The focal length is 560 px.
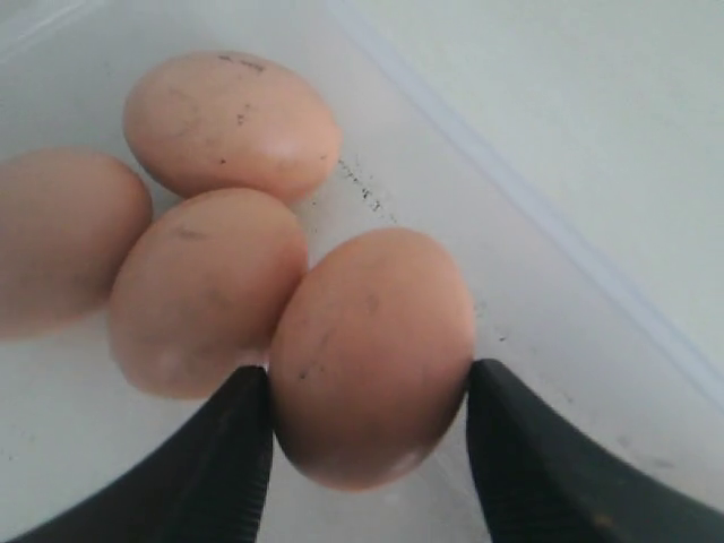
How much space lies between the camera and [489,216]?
185 millimetres

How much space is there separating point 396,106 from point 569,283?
84mm

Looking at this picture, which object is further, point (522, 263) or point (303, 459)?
point (522, 263)

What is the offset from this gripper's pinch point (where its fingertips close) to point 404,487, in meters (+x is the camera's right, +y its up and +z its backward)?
(0.011, -0.033, -0.038)

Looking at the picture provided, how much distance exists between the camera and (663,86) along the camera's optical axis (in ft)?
0.67

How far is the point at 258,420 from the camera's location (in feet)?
0.35

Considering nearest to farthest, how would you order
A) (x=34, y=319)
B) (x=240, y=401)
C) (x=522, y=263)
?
(x=240, y=401) < (x=34, y=319) < (x=522, y=263)

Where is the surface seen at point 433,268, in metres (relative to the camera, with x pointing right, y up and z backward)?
(0.016, -0.004, -0.119)

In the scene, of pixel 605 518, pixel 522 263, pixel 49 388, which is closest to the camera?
pixel 605 518

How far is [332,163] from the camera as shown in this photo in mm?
152

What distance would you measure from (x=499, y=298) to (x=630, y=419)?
0.05 metres

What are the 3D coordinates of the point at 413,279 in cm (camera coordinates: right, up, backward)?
(1.1, -0.6, -11.3)

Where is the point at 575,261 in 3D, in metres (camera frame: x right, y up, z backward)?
(0.070, -0.004, -0.182)

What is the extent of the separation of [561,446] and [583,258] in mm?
112

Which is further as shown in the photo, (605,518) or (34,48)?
(34,48)

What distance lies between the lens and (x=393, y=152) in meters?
0.19

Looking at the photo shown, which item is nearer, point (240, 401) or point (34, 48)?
point (240, 401)

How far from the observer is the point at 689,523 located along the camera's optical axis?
2.44 inches

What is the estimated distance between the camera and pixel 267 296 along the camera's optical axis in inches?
4.78

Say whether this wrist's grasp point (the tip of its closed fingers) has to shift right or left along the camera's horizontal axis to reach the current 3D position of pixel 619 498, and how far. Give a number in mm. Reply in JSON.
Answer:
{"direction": "right", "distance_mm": 30}

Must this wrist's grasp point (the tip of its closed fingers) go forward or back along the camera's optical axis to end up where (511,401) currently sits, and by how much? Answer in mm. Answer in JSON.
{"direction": "back", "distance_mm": 24}

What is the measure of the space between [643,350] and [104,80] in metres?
0.20

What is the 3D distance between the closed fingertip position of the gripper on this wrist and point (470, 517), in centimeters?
6.2

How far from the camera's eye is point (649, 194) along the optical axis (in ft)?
0.63

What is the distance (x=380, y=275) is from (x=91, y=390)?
10.1 centimetres

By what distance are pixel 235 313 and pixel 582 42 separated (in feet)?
0.56

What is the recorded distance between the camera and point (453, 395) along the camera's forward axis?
0.11 metres
